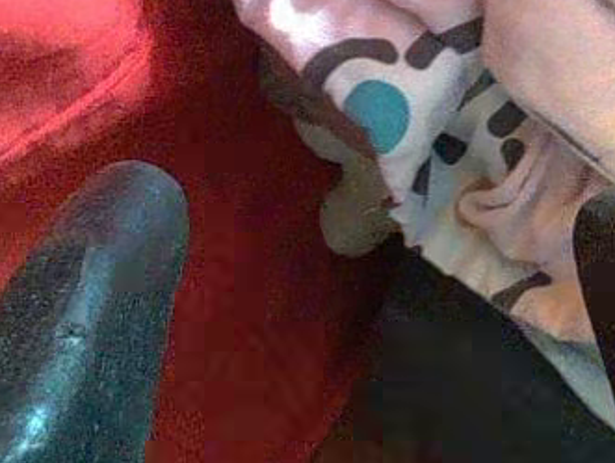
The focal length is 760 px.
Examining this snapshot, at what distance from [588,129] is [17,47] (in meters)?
0.17

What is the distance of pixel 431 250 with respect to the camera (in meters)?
0.33

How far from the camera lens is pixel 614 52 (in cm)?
22.9

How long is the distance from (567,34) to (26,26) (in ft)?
0.53

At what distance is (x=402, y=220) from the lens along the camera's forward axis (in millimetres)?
314

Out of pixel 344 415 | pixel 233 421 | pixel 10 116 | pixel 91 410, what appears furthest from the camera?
pixel 344 415

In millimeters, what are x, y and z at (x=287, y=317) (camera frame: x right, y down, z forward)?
(-14, 54, 485)

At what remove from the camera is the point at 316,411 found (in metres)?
0.57

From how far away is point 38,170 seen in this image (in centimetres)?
24.3

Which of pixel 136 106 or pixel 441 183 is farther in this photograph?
pixel 441 183

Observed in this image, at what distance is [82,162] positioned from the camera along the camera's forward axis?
0.26 meters

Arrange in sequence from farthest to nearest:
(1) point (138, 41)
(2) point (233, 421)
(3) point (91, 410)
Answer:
(2) point (233, 421) > (1) point (138, 41) > (3) point (91, 410)

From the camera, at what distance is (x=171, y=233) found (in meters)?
0.09

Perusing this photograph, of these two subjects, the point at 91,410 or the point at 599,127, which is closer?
the point at 91,410

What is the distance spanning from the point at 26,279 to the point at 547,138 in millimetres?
217

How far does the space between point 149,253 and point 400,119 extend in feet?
0.60

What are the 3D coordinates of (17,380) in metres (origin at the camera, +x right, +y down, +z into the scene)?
(-0.023, 0.012, 0.062)

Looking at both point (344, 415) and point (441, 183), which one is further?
point (344, 415)

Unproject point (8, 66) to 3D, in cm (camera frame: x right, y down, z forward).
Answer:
(-8.2, -4.5, 20.3)

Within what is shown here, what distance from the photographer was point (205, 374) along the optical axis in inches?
17.30

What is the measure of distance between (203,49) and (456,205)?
0.414ft

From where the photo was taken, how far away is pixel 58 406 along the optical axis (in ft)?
0.20

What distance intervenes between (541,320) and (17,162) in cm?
20.2
